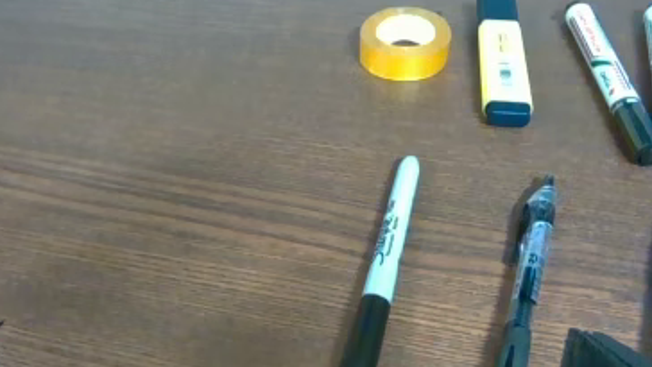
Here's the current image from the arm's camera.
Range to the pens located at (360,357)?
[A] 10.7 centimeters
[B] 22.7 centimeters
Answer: B
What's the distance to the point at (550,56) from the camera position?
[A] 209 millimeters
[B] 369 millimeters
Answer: B
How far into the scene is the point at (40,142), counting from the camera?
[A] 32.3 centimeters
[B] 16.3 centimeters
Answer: A
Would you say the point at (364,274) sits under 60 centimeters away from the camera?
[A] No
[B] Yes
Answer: B
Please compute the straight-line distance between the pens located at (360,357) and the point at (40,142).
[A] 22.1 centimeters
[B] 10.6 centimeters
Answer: A
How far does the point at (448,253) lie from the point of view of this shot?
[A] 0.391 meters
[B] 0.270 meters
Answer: B
